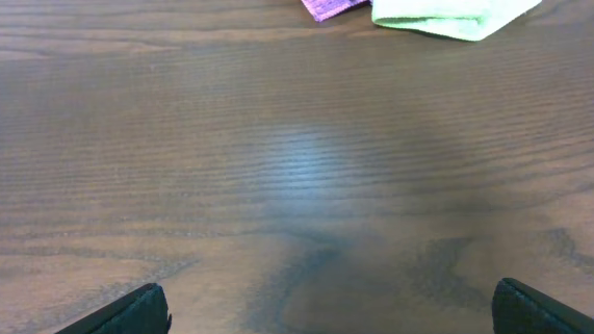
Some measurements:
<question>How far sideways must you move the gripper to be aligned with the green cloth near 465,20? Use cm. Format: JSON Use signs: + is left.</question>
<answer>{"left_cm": -11.4}</answer>
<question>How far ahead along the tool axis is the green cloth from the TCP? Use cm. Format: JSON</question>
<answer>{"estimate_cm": 23.1}</answer>
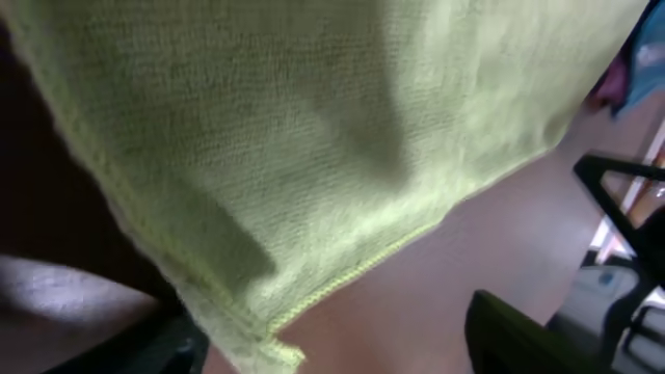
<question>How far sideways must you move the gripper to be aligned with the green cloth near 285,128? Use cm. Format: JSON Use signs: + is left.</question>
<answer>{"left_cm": 1.3}</answer>
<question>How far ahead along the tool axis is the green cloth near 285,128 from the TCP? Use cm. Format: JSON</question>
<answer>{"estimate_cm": 1.9}</answer>
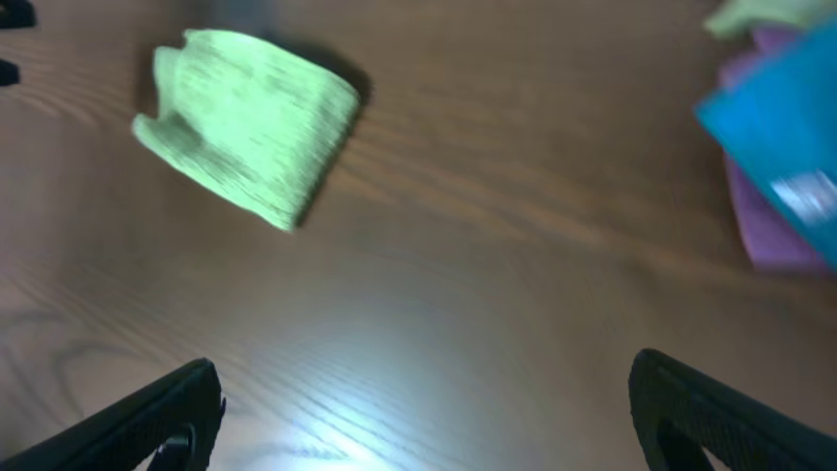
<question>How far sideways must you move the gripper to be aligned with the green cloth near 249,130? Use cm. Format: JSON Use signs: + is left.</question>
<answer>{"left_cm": 13.2}</answer>
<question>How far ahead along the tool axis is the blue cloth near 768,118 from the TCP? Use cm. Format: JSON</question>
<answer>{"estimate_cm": 16.1}</answer>
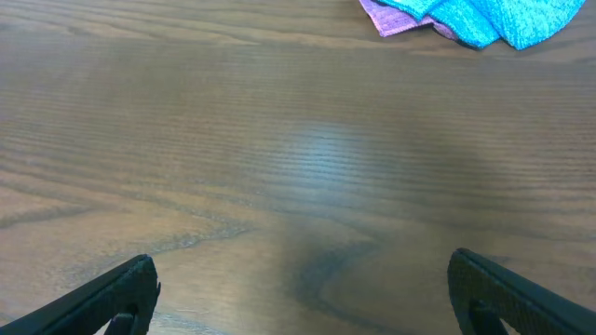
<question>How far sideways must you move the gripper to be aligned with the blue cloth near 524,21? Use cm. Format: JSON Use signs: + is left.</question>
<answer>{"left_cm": -19.5}</answer>
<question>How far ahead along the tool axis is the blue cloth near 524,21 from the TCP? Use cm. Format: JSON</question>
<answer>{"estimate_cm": 21.4}</answer>
